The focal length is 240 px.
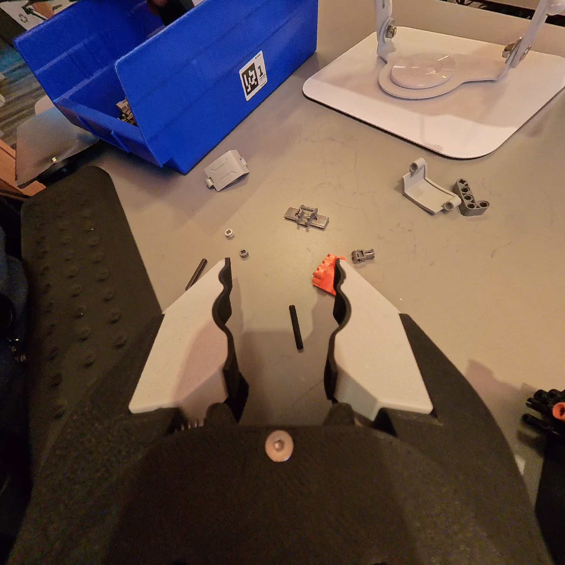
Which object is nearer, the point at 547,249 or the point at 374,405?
the point at 374,405

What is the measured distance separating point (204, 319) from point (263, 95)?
32.2 cm

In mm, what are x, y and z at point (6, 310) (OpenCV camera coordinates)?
(-199, 20, 171)

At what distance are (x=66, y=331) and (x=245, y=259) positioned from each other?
0.144m

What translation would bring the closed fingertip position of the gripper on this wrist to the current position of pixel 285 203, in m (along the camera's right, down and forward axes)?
(0.002, -0.059, 0.068)

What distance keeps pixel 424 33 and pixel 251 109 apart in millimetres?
230

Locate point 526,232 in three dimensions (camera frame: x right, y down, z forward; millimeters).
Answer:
(171, -35, 167)

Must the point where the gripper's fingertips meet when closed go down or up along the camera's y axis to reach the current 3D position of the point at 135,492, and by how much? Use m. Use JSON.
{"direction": "down", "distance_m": 0.053}

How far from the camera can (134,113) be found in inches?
7.62

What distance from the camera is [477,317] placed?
0.490ft

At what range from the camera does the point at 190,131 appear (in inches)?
9.51

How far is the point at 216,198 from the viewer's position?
241mm

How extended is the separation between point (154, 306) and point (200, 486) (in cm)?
17.2

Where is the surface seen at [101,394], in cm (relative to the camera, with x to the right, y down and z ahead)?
(-4.8, 3.0, 6.3)

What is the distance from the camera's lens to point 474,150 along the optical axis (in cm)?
20.1

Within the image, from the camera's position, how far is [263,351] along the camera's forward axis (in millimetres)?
166

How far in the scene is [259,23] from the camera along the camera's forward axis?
9.40 inches

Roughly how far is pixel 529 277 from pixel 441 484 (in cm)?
17.5

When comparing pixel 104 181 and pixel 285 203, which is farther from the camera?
pixel 104 181

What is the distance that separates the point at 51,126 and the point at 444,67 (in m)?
0.511

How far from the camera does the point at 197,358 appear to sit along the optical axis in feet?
0.237

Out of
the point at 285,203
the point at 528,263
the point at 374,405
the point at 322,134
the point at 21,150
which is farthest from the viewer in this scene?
the point at 21,150

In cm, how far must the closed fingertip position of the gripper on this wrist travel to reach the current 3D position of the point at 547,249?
17.7

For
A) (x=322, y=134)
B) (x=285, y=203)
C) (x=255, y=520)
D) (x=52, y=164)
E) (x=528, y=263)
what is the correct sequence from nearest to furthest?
1. (x=255, y=520)
2. (x=528, y=263)
3. (x=285, y=203)
4. (x=322, y=134)
5. (x=52, y=164)

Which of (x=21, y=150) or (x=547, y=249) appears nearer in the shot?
(x=547, y=249)

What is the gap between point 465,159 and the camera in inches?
7.99

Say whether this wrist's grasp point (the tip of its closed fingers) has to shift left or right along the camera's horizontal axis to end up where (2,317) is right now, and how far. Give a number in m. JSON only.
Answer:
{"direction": "left", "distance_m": 0.199}
